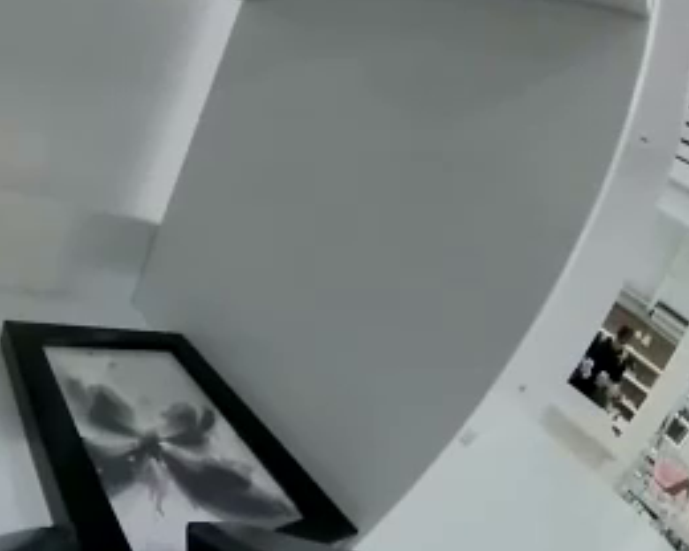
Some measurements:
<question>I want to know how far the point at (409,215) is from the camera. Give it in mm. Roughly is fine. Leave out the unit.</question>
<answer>165</answer>
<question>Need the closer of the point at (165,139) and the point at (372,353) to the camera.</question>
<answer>point at (372,353)</answer>
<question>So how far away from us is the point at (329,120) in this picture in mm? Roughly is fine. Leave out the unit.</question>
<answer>190</answer>
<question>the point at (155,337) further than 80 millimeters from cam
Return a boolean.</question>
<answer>true</answer>
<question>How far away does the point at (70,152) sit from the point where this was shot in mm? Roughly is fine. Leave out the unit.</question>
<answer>197</answer>
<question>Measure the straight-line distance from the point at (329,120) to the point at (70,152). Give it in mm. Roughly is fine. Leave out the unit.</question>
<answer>150</answer>
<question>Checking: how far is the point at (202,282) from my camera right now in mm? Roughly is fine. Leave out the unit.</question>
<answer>222</answer>
